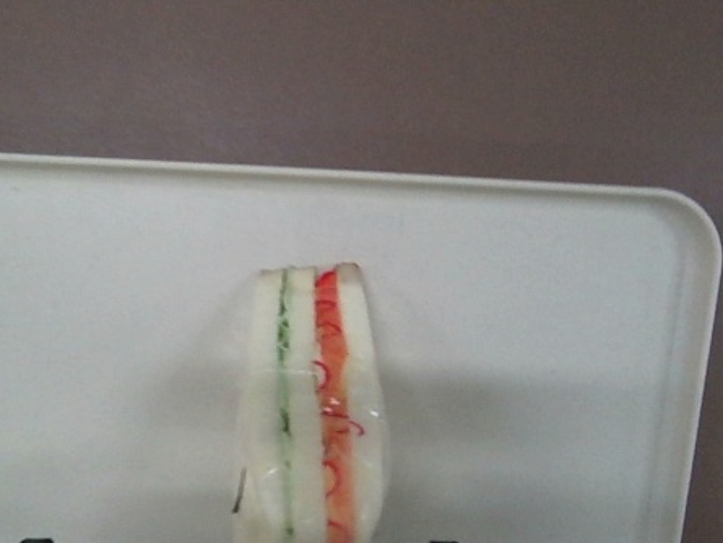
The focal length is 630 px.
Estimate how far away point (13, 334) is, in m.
0.295
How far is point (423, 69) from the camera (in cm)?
28.2
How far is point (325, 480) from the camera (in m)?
0.230
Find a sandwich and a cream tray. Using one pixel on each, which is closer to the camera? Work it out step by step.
Sandwich: pixel (309, 436), depth ≈ 23.4 cm
Cream tray: pixel (12, 356), depth ≈ 29.7 cm
Depths: 23.4 < 29.7
Closer to the camera: sandwich
